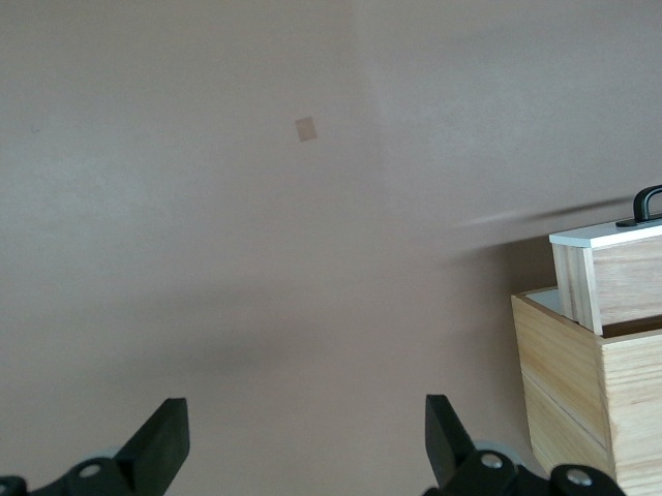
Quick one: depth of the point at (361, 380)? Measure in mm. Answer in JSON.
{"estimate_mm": 591}
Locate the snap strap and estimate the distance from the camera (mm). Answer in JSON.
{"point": null, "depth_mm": null}
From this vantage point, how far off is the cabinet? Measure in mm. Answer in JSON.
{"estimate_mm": 427}
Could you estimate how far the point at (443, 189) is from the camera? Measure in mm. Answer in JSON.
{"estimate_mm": 552}
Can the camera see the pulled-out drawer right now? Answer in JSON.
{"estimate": true}
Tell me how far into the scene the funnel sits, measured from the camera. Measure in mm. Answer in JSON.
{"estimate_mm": null}
